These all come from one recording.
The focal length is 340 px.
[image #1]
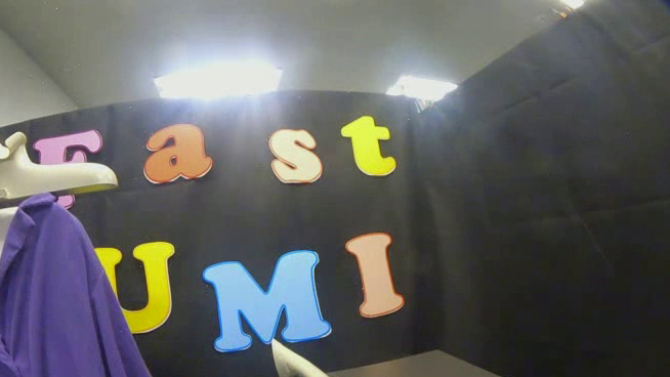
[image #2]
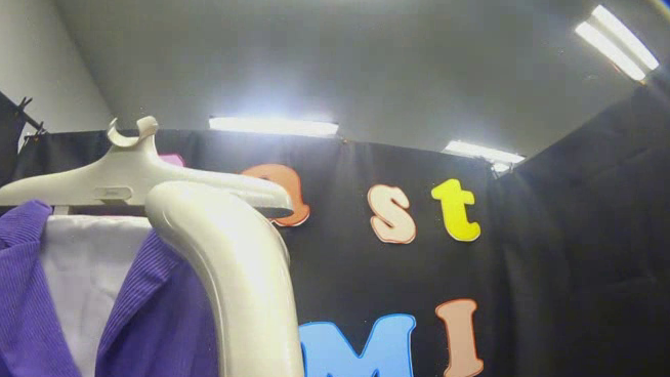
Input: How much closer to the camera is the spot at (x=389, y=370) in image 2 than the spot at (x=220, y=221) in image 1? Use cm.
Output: 18.7 centimeters
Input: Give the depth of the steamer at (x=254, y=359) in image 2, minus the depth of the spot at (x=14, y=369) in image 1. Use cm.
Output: -12.2 centimeters
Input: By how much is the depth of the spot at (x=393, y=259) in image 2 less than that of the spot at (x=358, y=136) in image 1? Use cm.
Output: 24.0 centimeters
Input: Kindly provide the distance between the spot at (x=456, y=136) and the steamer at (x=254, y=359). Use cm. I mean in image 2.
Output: 359.9 centimeters
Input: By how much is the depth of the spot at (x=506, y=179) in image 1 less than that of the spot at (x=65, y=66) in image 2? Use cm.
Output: 77.1 centimeters
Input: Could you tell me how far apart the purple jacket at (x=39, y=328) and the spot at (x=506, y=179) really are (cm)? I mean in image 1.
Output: 115.9 centimeters
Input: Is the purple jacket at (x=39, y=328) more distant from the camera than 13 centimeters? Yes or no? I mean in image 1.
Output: Yes
